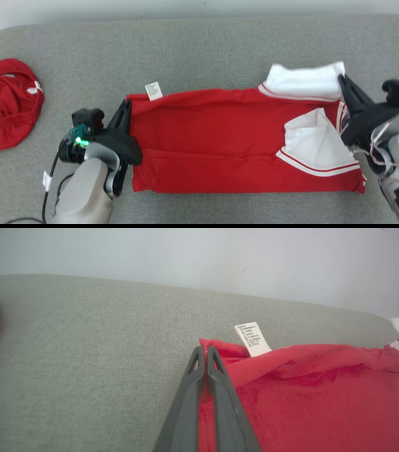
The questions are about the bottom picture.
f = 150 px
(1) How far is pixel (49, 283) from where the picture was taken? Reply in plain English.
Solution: Approximately 222 millimetres.
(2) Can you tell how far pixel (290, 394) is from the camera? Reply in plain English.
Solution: It's roughly 158 millimetres from the lens.
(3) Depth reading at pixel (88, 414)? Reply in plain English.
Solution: Pixel (88, 414) sits about 114 millimetres away.
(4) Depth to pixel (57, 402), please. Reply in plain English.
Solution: 115 millimetres.
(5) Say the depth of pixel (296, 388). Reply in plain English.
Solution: Roughly 165 millimetres.
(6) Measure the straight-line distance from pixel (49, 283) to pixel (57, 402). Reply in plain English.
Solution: Best guess: 216 millimetres.
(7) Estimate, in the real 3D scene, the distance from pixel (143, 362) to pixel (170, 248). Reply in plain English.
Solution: Roughly 355 millimetres in a straight line.
